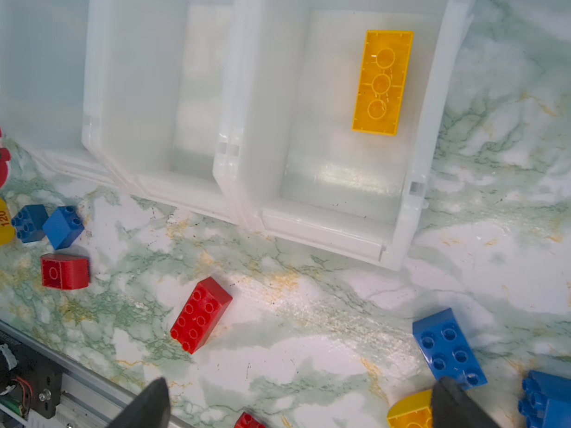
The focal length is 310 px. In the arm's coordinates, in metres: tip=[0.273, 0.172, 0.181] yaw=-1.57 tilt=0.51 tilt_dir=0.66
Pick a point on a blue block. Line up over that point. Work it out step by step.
Blue block: pixel (439, 336)
Going straight down, the gripper lands at: (361, 268)
Gap right in the image ≈ 0.058 m
Gap up in the image ≈ -0.039 m
Image right, in the arm's axes = (cos(yaw), sin(yaw)) = (cos(-1.57), sin(-1.57)) = (0.001, -1.000)
Image up, in the arm's axes = (-sin(yaw), cos(yaw)) = (1.000, 0.001)
Move = gap right * image right + gap up * image up = 0.058 * (0.001, -1.000) + (-0.039) * (1.000, 0.001) = (-0.039, -0.058) m
Goal = tip + move = (0.273, 0.172) + (-0.039, -0.058) = (0.234, 0.114) m
Length of the move = sqrt((-0.039)^2 + (-0.058)^2) = 0.070 m
Lined up to begin with (within 0.02 m)? 0.070 >= 0.02, so no
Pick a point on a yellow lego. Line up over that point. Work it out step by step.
Yellow lego: pixel (387, 45)
Going straight down, the gripper lands at: (361, 268)
Gap right in the image ≈ 0.018 m
Gap up in the image ≈ 0.152 m
Image right, in the arm's axes = (cos(yaw), sin(yaw)) = (cos(-1.57), sin(-1.57)) = (0.001, -1.000)
Image up, in the arm's axes = (-sin(yaw), cos(yaw)) = (1.000, 0.001)
Move = gap right * image right + gap up * image up = 0.018 * (0.001, -1.000) + 0.152 * (1.000, 0.001) = (0.152, -0.018) m
Goal = tip + move = (0.273, 0.172) + (0.152, -0.018) = (0.425, 0.154) m
Length of the move = sqrt(0.152^2 + (-0.018)^2) = 0.153 m
Lined up to begin with (within 0.02 m)? 0.153 >= 0.02, so no
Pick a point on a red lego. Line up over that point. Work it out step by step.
Red lego: pixel (205, 307)
Going straight down, the gripper lands at: (361, 268)
Gap right in the image ≈ -0.139 m
Gap up in the image ≈ -0.042 m
Image right, in the arm's axes = (cos(yaw), sin(yaw)) = (cos(-1.57), sin(-1.57)) = (0.001, -1.000)
Image up, in the arm's axes = (-sin(yaw), cos(yaw)) = (1.000, 0.001)
Move = gap right * image right + gap up * image up = -0.139 * (0.001, -1.000) + (-0.042) * (1.000, 0.001) = (-0.042, 0.139) m
Goal = tip + move = (0.273, 0.172) + (-0.042, 0.139) = (0.231, 0.311) m
Length of the move = sqrt((-0.042)^2 + 0.139^2) = 0.145 m
Lined up to begin with (within 0.02 m)? 0.145 >= 0.02, so no
